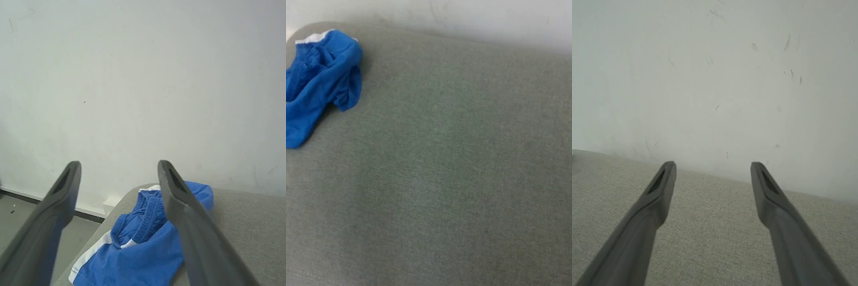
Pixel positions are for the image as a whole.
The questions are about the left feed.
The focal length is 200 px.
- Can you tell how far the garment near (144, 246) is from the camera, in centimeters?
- About 26 centimeters
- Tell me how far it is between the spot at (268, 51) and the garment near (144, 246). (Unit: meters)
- About 0.44 meters
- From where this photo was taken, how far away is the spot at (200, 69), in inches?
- About 19 inches
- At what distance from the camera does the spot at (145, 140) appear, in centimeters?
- About 64 centimeters
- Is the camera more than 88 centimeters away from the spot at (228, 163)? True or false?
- False
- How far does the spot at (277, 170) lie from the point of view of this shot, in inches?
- About 20 inches
